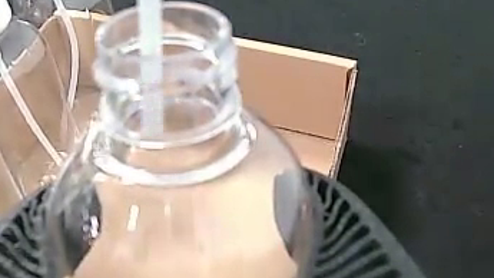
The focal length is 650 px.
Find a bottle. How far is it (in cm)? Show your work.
Position in the image: (181, 232)
Edge pixels: (47, 212), (315, 212)
Apparent size = 315 - 47 = 268 px
True size ≈ 4.5 cm
Distance from the camera = focal length * true size / apparent size = 650 * 4.5 / 268 = 10.9 cm
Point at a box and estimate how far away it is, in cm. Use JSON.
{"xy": [298, 89], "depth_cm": 28.6}
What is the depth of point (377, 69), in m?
0.327
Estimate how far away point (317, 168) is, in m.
0.287
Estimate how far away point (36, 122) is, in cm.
26.8
